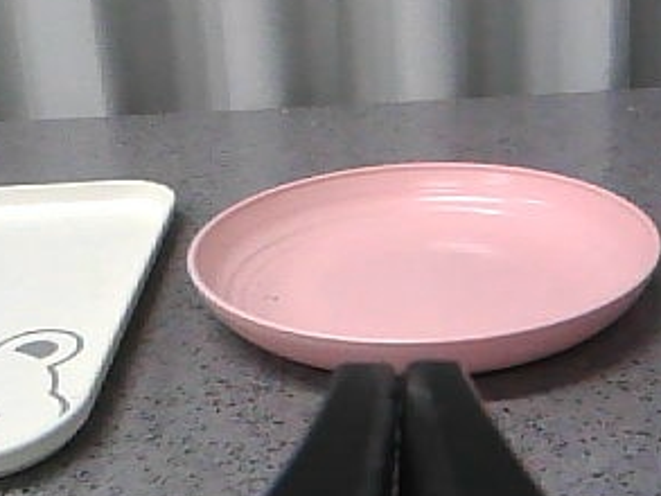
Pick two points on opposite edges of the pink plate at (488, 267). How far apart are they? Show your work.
Real size ≈ 18.9 cm
Edges: (188, 262), (652, 270)
Size in pixels = √((652 − 188)² + (270 − 262)²) = 464 px
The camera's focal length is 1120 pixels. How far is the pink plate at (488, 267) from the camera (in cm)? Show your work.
Depth = focal length × real size ÷ size in pixels = 1120 × 18.9 ÷ 464 = 45.6 cm
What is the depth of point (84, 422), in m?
0.398
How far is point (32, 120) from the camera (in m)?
0.804
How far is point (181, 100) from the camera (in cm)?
83.5
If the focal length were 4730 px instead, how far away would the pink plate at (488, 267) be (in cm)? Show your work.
Depth = focal length × real size ÷ size in pixels = 4730 × 18.9 ÷ 464 = 192.7 cm
